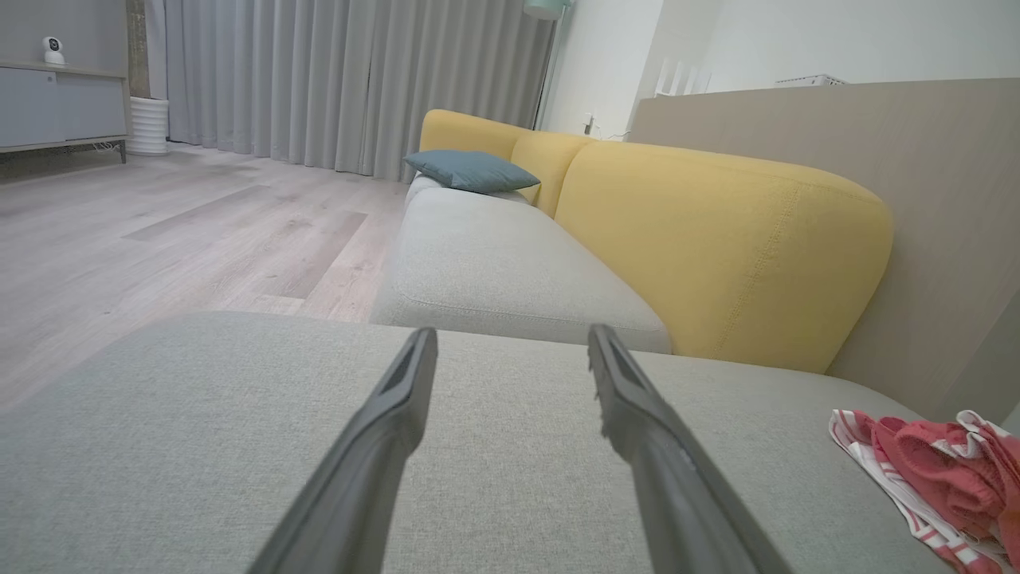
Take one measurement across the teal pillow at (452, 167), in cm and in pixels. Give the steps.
Actual size: about 65.0 cm
Edges: (404, 158), (539, 183)
Size in pixels = sqrt((539 - 404)^2 + (183 - 158)^2) = 137 px
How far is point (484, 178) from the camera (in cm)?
167.3
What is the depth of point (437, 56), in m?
3.218
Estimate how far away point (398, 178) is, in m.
3.563
